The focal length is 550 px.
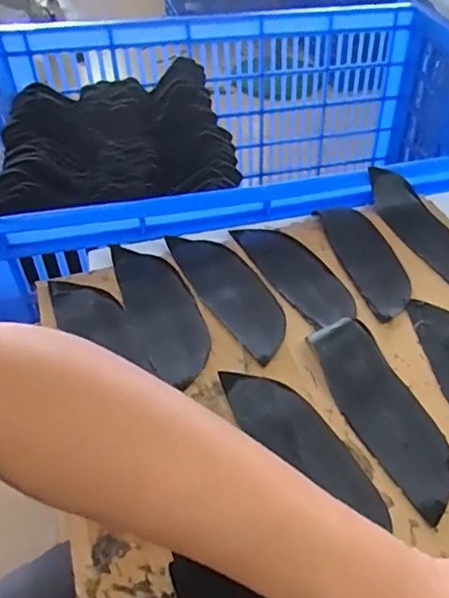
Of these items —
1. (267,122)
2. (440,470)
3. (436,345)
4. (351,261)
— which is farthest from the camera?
(267,122)

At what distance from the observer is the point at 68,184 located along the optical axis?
644mm

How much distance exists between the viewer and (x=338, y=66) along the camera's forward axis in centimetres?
90.2

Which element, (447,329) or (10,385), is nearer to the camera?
(10,385)

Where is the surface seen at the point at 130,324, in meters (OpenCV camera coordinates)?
(-0.067, 0.017, 0.411)

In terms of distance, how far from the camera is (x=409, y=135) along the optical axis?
99.8 cm

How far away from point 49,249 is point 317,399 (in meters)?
0.264

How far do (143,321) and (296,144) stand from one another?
0.674m

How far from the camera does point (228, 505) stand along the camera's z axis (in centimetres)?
22.2

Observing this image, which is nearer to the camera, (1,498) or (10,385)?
(10,385)

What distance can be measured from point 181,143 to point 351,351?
1.455 feet

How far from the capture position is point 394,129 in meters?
0.995

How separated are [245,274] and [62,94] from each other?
54.4 centimetres

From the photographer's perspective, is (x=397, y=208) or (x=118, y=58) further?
(x=118, y=58)

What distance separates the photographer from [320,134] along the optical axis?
3.219ft

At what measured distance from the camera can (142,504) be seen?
0.232 metres

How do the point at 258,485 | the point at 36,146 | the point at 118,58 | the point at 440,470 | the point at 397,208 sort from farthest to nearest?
the point at 118,58 > the point at 36,146 > the point at 397,208 > the point at 440,470 > the point at 258,485

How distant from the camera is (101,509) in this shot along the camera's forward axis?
243 millimetres

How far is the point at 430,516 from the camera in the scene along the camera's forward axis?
0.987 feet

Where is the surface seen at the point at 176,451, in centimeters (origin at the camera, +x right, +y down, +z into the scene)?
(-1.9, 6.2, 23.3)

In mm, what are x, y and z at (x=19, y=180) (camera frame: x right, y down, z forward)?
(-211, -124, 591)

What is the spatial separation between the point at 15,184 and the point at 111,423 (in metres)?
0.419
